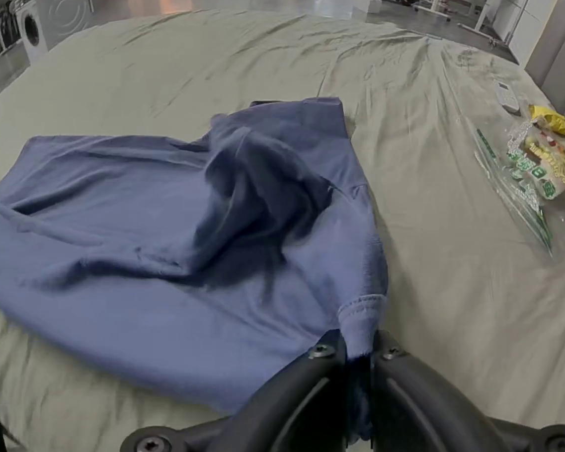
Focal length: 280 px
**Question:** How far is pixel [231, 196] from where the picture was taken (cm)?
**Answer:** 25.5 cm

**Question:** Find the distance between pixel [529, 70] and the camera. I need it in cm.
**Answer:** 55.5 cm

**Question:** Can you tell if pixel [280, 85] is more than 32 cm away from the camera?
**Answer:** yes

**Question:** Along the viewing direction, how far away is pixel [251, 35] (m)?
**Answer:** 0.622 m

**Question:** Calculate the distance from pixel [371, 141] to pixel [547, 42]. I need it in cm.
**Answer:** 76.2 cm

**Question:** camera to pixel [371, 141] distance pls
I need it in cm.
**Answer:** 37.8 cm

